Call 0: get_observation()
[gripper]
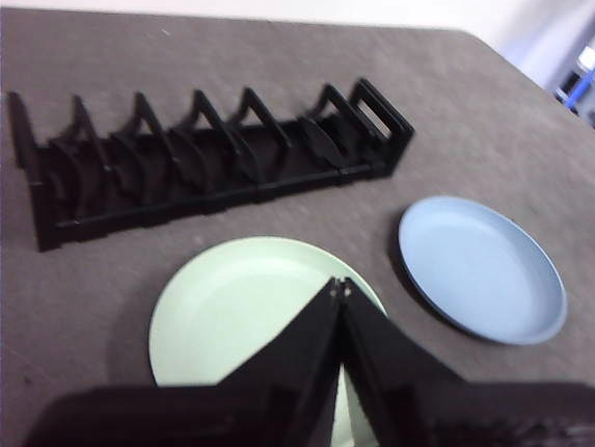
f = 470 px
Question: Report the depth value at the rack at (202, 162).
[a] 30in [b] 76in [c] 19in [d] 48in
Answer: c

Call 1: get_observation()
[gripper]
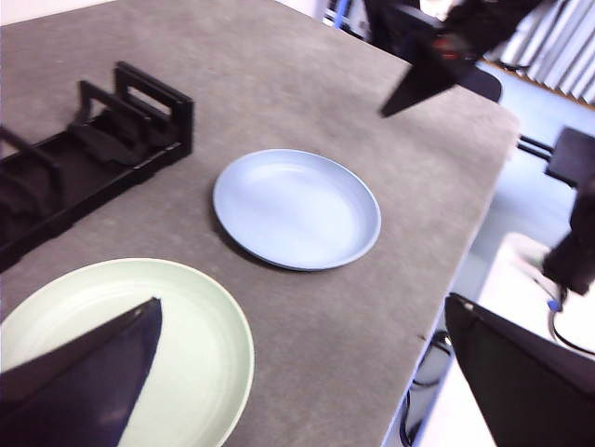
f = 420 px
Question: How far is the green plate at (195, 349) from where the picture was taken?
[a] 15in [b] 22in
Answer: a

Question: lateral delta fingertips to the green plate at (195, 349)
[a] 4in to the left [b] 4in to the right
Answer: a

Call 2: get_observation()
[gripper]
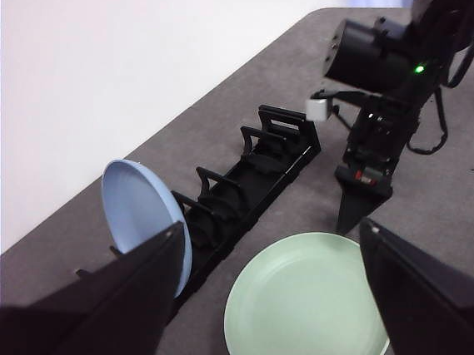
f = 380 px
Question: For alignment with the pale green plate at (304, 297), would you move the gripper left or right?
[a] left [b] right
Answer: b

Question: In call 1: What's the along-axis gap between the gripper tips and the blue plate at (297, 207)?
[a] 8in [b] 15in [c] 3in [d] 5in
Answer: b

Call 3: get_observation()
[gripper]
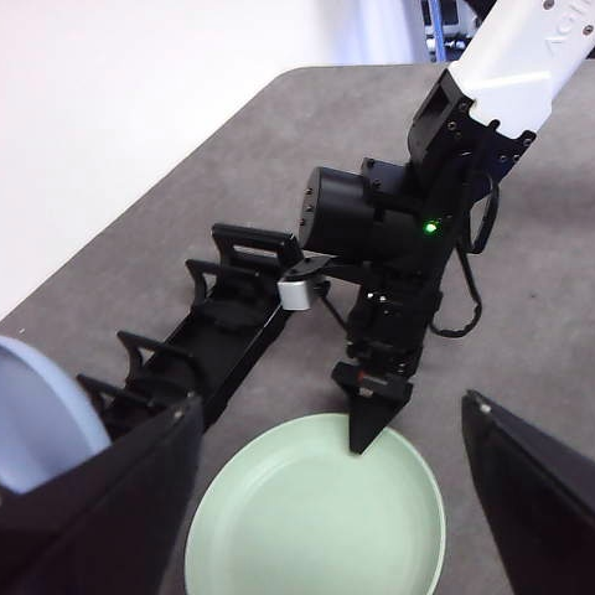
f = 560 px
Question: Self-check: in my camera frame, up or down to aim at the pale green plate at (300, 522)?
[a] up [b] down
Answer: b

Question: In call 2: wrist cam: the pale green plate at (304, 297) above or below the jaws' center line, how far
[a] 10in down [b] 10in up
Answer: a

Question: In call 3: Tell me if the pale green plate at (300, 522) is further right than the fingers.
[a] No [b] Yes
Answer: a

